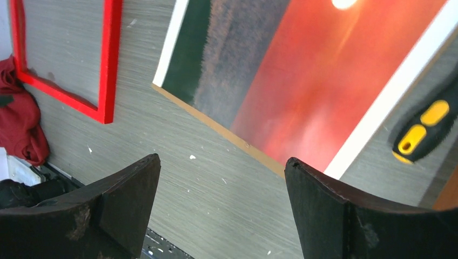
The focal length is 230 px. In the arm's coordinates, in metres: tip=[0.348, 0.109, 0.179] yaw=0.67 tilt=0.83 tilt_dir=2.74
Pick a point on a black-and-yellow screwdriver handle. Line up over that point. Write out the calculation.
Black-and-yellow screwdriver handle: at (426, 129)
Spot straight below the gripper: (283, 127)
Error right in the image: about 0.133 m
Error up in the image: about 0.010 m
Image right, in the arm's axes = (cos(yaw), sin(yaw)) = (cos(0.67), sin(0.67)) = (0.784, 0.621)
Image up, in the arm's axes = (-sin(yaw), cos(yaw)) = (-0.621, 0.784)
Move = error right * image right + error up * image up = 0.133 * (0.784, 0.621) + 0.010 * (-0.621, 0.784) = (0.098, 0.090) m
New position = tip + move = (0.348, 0.109) + (0.098, 0.090) = (0.446, 0.199) m
Length of the move = sqrt(0.098^2 + 0.090^2) = 0.133 m
Already lined up (within 0.02 m)? 0.133 >= 0.02, so no
